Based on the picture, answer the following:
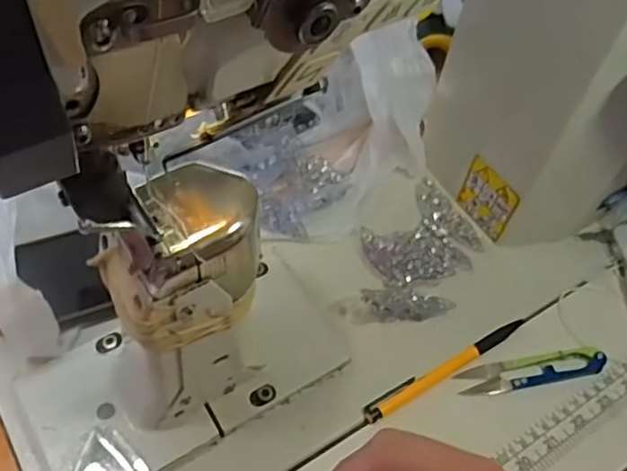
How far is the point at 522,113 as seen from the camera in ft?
1.449

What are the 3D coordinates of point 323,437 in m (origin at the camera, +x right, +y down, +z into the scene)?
(0.007, 0.132, 0.423)

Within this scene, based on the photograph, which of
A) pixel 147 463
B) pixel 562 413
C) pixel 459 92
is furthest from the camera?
pixel 459 92

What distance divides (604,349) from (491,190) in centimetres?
14.0

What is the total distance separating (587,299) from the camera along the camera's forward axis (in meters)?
0.495

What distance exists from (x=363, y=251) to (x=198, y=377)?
0.158m

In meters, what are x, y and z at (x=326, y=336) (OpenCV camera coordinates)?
(0.009, 0.072, 0.460)

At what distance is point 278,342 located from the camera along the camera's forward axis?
17.78 inches

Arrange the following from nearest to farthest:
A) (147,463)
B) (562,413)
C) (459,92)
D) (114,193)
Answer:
(114,193)
(147,463)
(562,413)
(459,92)

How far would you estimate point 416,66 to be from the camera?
0.437 metres

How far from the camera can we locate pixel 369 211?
0.509 meters

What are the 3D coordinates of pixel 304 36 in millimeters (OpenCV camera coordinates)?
(-3, -54, 176)

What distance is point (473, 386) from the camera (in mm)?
442

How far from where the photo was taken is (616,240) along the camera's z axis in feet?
1.675

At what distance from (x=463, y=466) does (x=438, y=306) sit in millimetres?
225

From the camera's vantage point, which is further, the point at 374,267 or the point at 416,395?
the point at 374,267

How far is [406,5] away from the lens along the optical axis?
23.1cm

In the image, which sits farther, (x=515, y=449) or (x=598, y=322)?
(x=598, y=322)

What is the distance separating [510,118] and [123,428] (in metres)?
0.327

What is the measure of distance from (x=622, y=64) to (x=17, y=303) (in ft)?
1.230

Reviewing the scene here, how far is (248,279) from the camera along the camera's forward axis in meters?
0.335

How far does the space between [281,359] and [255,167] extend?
165 mm
